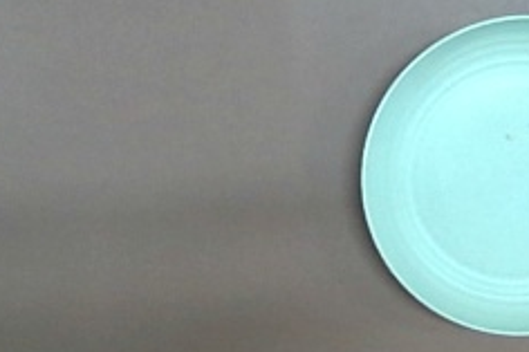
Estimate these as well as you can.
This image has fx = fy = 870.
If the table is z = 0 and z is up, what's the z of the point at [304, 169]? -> about 0.0 cm
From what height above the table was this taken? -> about 61.8 cm
